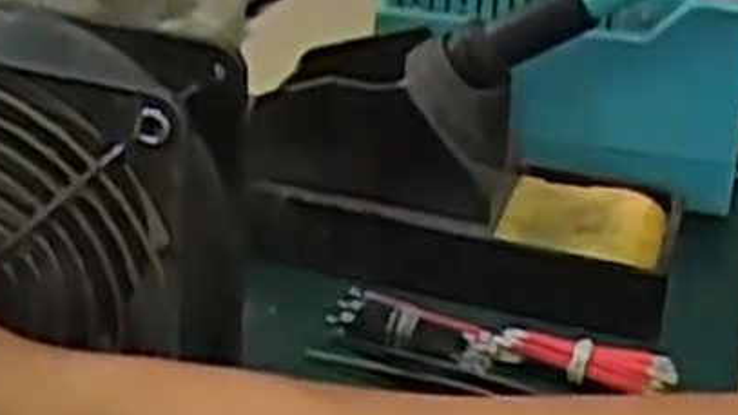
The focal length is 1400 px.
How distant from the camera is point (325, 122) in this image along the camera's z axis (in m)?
0.478

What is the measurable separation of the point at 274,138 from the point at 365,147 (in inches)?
1.33

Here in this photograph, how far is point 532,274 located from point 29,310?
18.7 cm

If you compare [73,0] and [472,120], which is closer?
[472,120]

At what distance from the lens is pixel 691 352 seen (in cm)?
55.5

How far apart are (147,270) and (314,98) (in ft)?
0.534

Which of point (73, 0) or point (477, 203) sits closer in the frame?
point (477, 203)

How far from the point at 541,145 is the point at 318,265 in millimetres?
105

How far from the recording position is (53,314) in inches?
13.46

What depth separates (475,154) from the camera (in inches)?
18.69

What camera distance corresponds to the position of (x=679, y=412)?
0.324 m

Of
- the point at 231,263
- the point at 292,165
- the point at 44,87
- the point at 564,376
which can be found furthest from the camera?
the point at 292,165

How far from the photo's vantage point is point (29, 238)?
0.332 metres

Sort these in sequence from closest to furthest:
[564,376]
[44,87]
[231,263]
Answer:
[44,87] < [231,263] < [564,376]

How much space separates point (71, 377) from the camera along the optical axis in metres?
0.288

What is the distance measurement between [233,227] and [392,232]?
132 mm

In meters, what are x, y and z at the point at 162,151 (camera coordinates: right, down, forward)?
(-0.046, -0.013, 0.313)

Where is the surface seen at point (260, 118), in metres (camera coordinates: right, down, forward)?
(-0.038, -0.031, 0.485)

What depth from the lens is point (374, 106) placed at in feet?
1.528

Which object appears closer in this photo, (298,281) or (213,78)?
(213,78)

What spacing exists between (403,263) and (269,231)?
49 mm

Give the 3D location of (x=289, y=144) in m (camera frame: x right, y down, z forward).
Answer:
(-0.027, -0.022, 0.482)

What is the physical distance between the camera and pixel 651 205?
51.7cm
